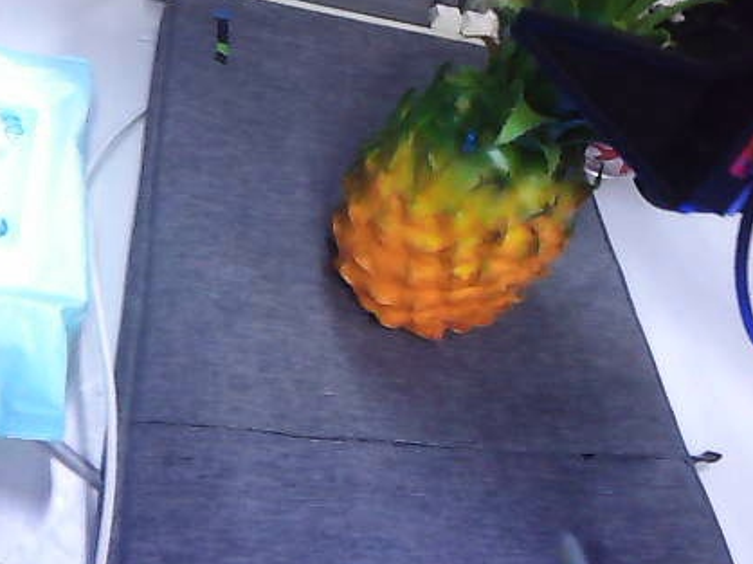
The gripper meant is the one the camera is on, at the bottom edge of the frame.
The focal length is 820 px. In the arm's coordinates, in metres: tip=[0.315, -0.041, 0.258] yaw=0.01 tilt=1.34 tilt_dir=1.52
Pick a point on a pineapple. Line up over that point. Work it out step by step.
Pineapple: at (463, 229)
Where the gripper would land: below the picture
Offset right in the picture: about 0.100 m
Offset up in the picture: about 0.205 m
Picture right, in the arm's axes = (cos(yaw), sin(yaw)) = (cos(0.01), sin(0.01)) = (1.000, 0.010)
Picture up, in the arm's axes = (-sin(yaw), cos(yaw)) = (-0.010, 1.000)
Move = offset right * picture right + offset up * picture up = 0.100 * (1.000, 0.010) + 0.205 * (-0.010, 1.000) = (0.098, 0.206) m
Target = tip + move = (0.315, -0.041) + (0.098, 0.206) = (0.413, 0.165) m
Length of the move = sqrt(0.098^2 + 0.206^2) = 0.228 m
Already lined up (within 0.02 m)? 0.228 >= 0.02, so no
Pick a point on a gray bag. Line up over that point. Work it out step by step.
Gray bag: at (382, 500)
Where the gripper would land: below the picture
Offset right in the picture: about 0.085 m
Offset up in the picture: about 0.122 m
Picture right, in the arm's axes = (cos(yaw), sin(yaw)) = (cos(0.01), sin(0.01)) = (1.000, 0.010)
Picture up, in the arm's axes = (-sin(yaw), cos(yaw)) = (-0.010, 1.000)
Move = offset right * picture right + offset up * picture up = 0.085 * (1.000, 0.010) + 0.122 * (-0.010, 1.000) = (0.084, 0.123) m
Target = tip + move = (0.315, -0.041) + (0.084, 0.123) = (0.399, 0.082) m
Length of the move = sqrt(0.084^2 + 0.123^2) = 0.149 m
Already lined up (within 0.02 m)? 0.149 >= 0.02, so no
